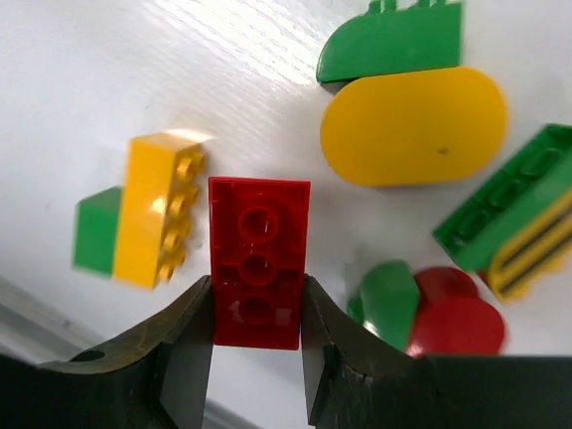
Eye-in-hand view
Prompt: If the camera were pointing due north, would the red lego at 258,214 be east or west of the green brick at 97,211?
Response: east

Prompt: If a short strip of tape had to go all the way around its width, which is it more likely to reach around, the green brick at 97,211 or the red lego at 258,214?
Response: the green brick

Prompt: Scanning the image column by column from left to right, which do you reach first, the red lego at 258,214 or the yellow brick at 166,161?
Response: the yellow brick

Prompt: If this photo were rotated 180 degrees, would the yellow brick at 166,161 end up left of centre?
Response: no

